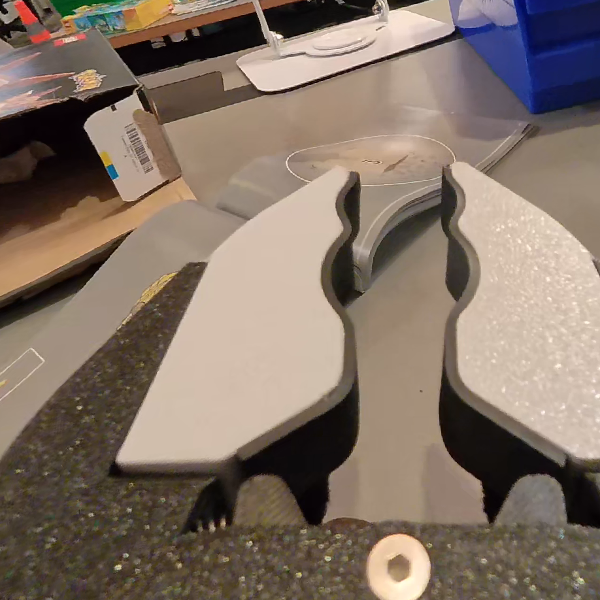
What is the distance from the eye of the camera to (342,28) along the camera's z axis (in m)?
0.607

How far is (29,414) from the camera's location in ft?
0.861

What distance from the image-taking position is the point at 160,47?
174.2 centimetres

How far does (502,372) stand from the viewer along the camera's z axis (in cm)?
7.2

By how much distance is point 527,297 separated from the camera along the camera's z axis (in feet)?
0.266

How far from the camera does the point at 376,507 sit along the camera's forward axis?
18.4 cm

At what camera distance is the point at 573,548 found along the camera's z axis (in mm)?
51

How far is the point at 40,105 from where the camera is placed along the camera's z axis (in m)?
0.372

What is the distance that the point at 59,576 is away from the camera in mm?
64
